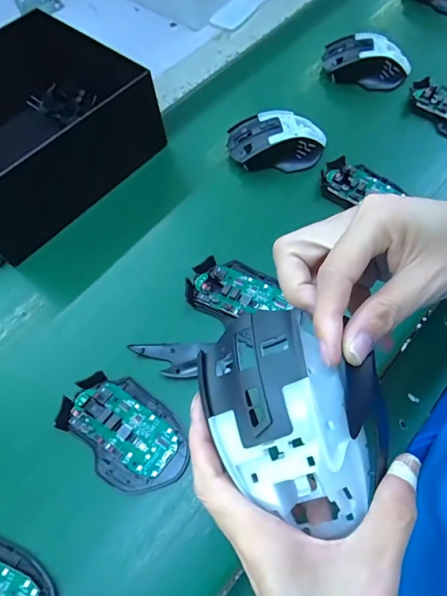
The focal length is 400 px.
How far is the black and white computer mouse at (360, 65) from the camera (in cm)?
49.8
